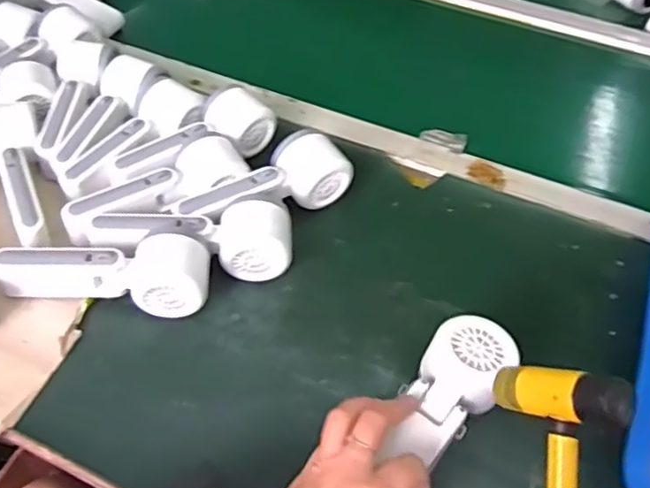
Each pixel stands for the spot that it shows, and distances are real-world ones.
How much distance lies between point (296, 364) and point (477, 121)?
0.63 meters

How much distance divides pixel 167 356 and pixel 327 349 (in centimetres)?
12.6

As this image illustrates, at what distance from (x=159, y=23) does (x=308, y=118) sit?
0.45 metres

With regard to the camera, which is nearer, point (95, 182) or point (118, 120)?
point (95, 182)

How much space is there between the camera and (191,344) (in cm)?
49.6

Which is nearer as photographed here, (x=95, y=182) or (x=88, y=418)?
(x=88, y=418)

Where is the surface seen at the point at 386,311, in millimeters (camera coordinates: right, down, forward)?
(48, 56, 544)

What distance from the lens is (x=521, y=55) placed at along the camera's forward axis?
96.1 centimetres

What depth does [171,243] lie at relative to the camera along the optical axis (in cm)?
48.7

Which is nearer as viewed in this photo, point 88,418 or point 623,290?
point 88,418

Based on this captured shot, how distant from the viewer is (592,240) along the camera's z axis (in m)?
0.64

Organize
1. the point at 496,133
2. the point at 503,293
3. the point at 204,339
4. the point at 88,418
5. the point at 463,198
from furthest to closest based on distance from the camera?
the point at 496,133 → the point at 463,198 → the point at 503,293 → the point at 204,339 → the point at 88,418

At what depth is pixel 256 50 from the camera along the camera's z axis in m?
1.02

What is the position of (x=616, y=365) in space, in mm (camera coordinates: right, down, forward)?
(221, 94, 541)

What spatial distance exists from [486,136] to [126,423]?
0.73 meters

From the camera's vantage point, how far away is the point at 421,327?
53.5cm

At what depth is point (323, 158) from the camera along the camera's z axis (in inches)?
22.91

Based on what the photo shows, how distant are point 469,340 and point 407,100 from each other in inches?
24.08

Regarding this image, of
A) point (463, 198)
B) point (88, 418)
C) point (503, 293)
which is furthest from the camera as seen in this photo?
point (463, 198)

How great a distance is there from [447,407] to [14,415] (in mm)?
305

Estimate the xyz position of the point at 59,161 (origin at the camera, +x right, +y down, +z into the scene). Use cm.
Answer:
(-24.0, -7.5, 54.7)

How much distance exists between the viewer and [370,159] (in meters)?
0.66

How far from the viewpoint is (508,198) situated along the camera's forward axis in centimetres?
65.9
